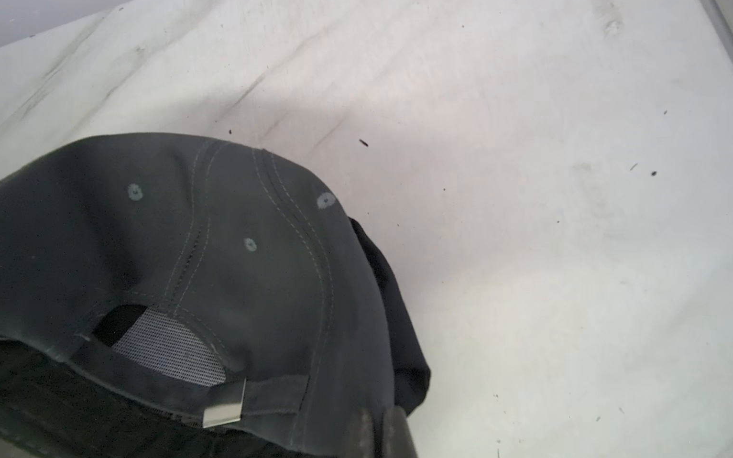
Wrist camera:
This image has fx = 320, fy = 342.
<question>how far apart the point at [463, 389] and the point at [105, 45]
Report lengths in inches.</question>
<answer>14.6 inches</answer>
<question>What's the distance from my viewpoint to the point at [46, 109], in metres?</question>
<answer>0.274 metres</answer>
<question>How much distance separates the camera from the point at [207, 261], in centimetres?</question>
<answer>19.1 centimetres</answer>
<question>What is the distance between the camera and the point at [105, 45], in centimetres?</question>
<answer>27.9 centimetres</answer>
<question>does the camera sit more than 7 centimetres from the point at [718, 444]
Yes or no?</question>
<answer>yes</answer>
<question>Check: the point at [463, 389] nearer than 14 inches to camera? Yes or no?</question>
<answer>yes</answer>
